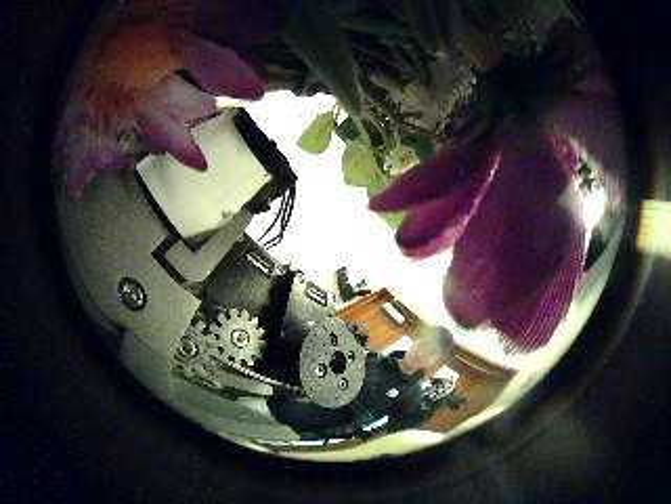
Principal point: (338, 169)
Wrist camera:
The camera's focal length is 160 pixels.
Tell me how far into the scene the spot at pixel x=330, y=227 sits, measured from the camera. (Unit: metres) Number only.
1.23
I'd like the distance from the camera to the spot at pixel x=365, y=244. (Unit: metres) Number only.
1.37
Estimate the true distance between the spot at pixel x=365, y=244 and the spot at pixel x=330, y=227. (Unit: metres) Number only.
0.41
